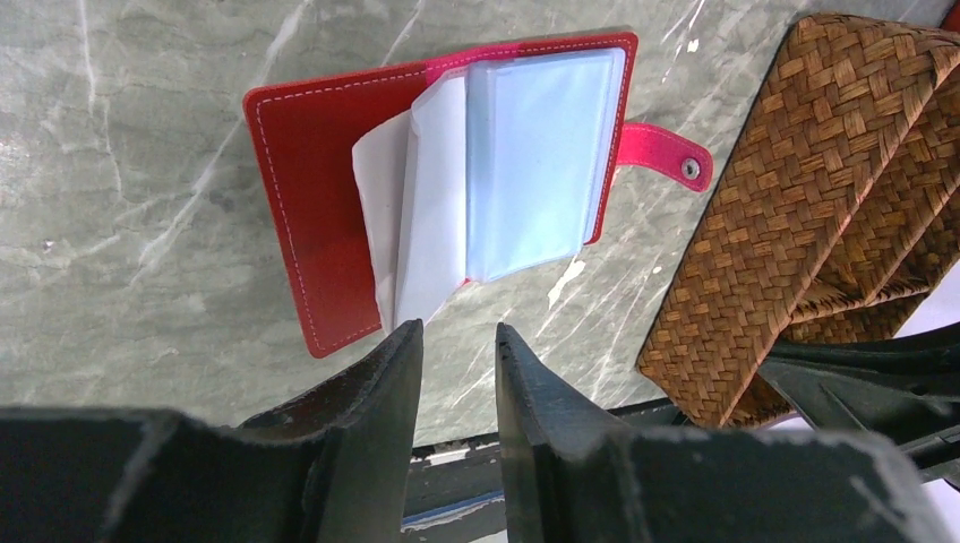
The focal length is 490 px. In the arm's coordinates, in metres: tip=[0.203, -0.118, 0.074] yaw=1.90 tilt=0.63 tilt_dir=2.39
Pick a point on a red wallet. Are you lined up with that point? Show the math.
Red wallet: pixel (311, 115)
Where the gripper would land if lowered vertically: (376, 239)
Offset right in the image ≈ -0.016 m
Offset up in the image ≈ 0.051 m
Image right, in the arm's axes = (cos(yaw), sin(yaw)) = (cos(1.90), sin(1.90)) = (-0.323, 0.946)
Image up, in the arm's axes = (-sin(yaw), cos(yaw)) = (-0.946, -0.323)
Move = offset right * image right + offset up * image up = -0.016 * (-0.323, 0.946) + 0.051 * (-0.946, -0.323) = (-0.043, -0.032) m
Goal = tip + move = (0.203, -0.118) + (-0.043, -0.032) = (0.160, -0.150) m
Length of the move = sqrt((-0.043)^2 + (-0.032)^2) = 0.054 m
Lined up (within 0.02 m)? 0.054 >= 0.02, so no
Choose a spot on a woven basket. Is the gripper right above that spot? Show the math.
Woven basket: pixel (821, 251)
Where the gripper would land if lowered vertically: (376, 239)
Offset right in the image ≈ 0.212 m
Offset up in the image ≈ -0.033 m
Image right, in the arm's axes = (cos(yaw), sin(yaw)) = (cos(1.90), sin(1.90)) = (-0.323, 0.946)
Image up, in the arm's axes = (-sin(yaw), cos(yaw)) = (-0.946, -0.323)
Move = offset right * image right + offset up * image up = 0.212 * (-0.323, 0.946) + (-0.033) * (-0.946, -0.323) = (-0.037, 0.211) m
Goal = tip + move = (0.203, -0.118) + (-0.037, 0.211) = (0.166, 0.093) m
Length of the move = sqrt((-0.037)^2 + 0.211^2) = 0.214 m
Lined up (within 0.02 m)? 0.214 >= 0.02, so no
